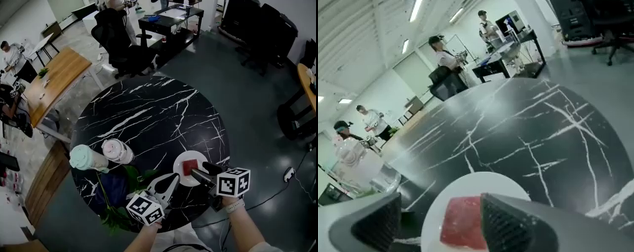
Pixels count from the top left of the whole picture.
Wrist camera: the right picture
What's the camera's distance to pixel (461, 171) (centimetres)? Around 22.5 cm.
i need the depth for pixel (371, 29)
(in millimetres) 1999 mm from the camera.
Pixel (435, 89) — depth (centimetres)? I'd estimate 171.5 cm.
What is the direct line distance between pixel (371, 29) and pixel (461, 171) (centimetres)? About 389.6 cm.
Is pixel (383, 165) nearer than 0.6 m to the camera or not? yes
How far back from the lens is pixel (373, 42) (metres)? Maybe 2.483 m.
